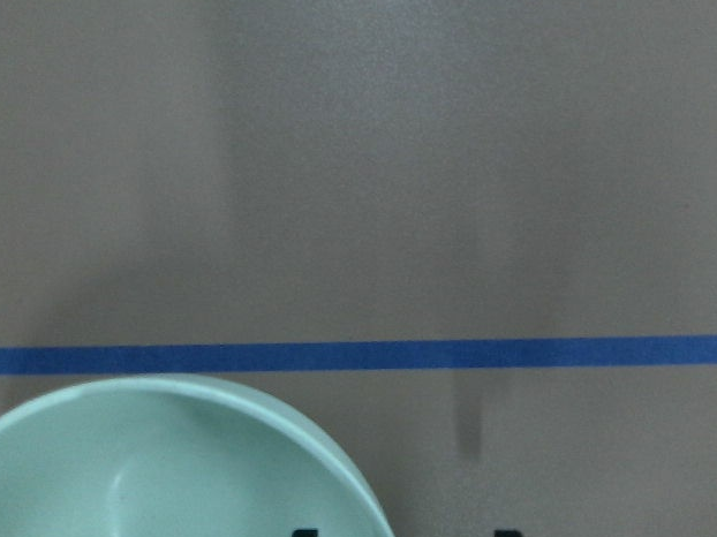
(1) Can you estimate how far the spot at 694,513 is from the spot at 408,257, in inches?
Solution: approximately 5.3 in
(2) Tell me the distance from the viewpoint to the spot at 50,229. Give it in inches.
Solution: approximately 7.3 in
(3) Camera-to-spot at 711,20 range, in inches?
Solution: approximately 6.8 in
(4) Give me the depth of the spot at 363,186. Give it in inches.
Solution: approximately 7.1 in
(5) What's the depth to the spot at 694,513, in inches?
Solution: approximately 7.3 in
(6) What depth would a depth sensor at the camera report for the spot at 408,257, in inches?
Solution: approximately 7.1 in
